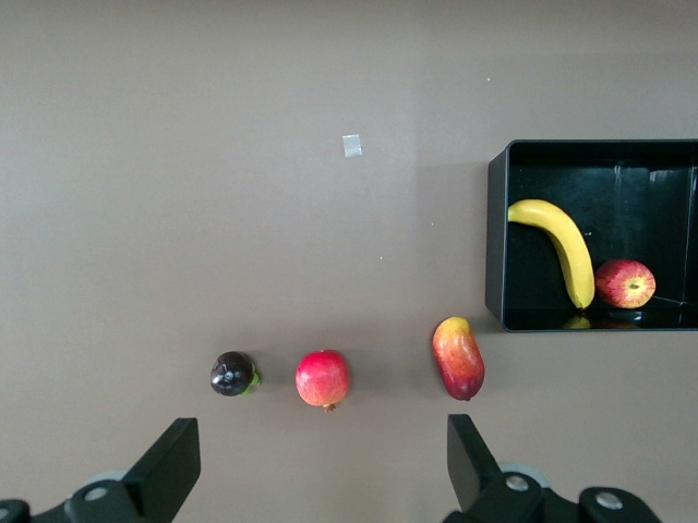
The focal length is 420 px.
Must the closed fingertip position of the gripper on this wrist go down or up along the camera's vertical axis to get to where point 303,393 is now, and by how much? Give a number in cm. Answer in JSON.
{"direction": "down", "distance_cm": 11.5}

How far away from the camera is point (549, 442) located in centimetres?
65.4

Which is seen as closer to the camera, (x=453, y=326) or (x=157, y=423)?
(x=453, y=326)

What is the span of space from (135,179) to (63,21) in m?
0.235

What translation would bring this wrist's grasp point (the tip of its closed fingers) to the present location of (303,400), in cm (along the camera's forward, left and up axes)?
(48.2, 6.4, -14.3)

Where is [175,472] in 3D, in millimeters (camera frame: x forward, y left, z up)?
(129, 55, -63)

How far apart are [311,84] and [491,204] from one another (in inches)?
12.02

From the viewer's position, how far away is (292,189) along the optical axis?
61.1 centimetres

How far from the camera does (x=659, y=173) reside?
611mm

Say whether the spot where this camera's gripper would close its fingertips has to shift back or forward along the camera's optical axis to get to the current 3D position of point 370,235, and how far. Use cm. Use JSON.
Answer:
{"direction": "forward", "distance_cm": 45.5}

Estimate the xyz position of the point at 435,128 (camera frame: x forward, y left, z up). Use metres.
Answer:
(0.603, -0.119, 0.198)

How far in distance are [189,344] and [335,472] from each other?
301mm

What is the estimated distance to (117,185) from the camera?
61.1cm

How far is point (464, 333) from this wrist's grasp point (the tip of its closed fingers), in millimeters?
463

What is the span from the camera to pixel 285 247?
0.621 metres

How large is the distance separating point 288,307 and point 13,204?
16.93 inches

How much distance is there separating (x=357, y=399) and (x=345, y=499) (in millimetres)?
168

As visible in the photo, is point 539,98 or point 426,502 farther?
point 426,502

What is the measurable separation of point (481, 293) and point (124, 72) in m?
0.606

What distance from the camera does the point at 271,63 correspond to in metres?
0.592

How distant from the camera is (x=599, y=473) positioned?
659mm

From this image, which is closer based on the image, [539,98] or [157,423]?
[539,98]

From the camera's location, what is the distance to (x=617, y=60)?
0.593m

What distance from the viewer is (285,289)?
62.8cm

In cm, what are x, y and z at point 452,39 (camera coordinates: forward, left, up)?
(58.9, -14.0, 31.8)
